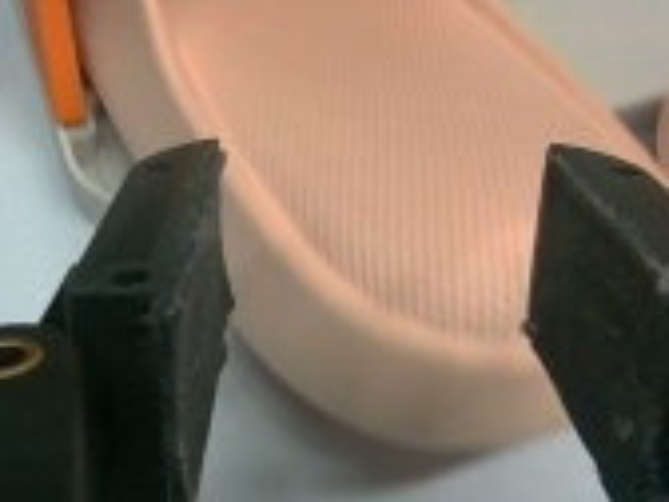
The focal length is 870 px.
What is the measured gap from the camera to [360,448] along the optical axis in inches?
6.59

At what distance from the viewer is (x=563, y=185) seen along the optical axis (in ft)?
0.322

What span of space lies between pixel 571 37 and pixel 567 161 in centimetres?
17.2

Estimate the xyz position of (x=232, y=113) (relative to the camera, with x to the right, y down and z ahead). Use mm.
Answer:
(-22, -30, 183)

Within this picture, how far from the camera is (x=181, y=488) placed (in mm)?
79

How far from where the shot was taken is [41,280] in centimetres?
18.2

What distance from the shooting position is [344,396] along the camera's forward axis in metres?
0.153

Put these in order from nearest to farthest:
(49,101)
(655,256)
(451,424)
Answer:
(655,256) → (451,424) → (49,101)

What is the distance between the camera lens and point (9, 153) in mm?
203

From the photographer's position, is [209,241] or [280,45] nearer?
[209,241]

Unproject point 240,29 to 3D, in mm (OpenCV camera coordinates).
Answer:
(-22, -52, 201)

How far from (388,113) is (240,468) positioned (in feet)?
0.264

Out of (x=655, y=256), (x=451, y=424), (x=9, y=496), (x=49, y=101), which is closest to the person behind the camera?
(x=9, y=496)

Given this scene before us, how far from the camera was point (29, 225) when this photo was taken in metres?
0.190

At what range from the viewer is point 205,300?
90mm

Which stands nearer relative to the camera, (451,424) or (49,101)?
(451,424)

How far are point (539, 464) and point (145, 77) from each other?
0.359 feet

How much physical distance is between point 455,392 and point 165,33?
0.093 m

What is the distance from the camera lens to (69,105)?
0.631 ft

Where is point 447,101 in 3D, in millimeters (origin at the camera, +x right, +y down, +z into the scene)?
(25, -34, 193)

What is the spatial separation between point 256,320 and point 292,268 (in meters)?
0.018
